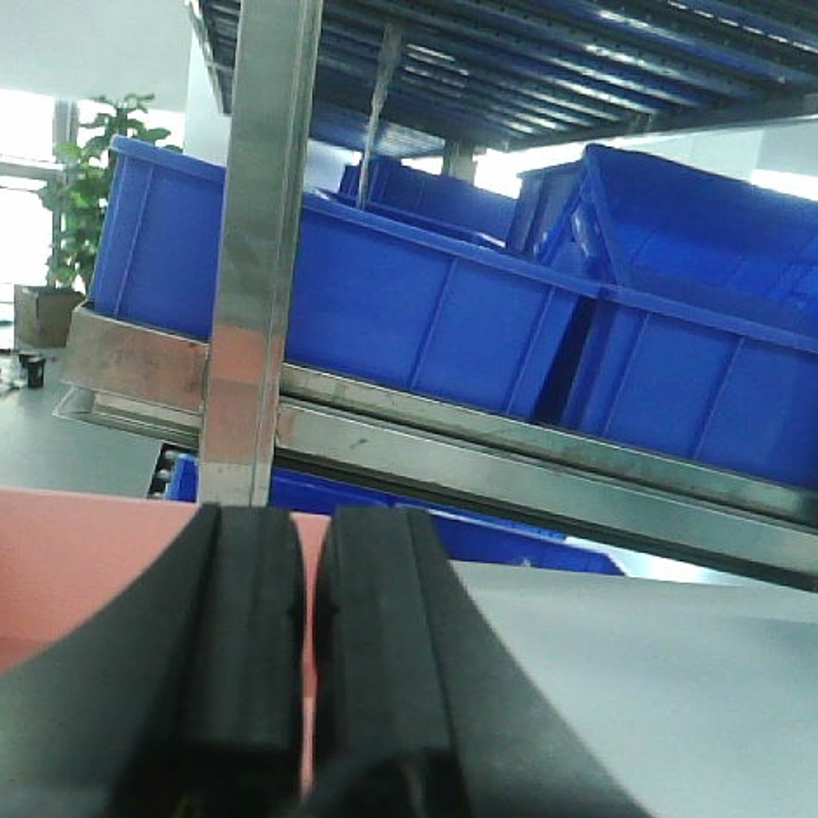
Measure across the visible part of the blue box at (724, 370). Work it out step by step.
Actual size ≈ 14.9 cm
Opposite edges: (700, 461), (738, 318)
Size in the image = sqrt((738 - 700)^2 + (461 - 318)^2) = 148 px
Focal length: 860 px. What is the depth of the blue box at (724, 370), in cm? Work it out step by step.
Depth = focal length * actual size / size in the image = 860 * 14.9 / 148 = 86.6 cm
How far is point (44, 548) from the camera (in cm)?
49.1
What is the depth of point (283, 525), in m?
0.107
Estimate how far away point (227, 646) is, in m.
0.084
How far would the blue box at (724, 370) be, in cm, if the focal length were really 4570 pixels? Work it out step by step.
Depth = focal length * actual size / size in the image = 4570 * 14.9 / 148 = 460.1 cm
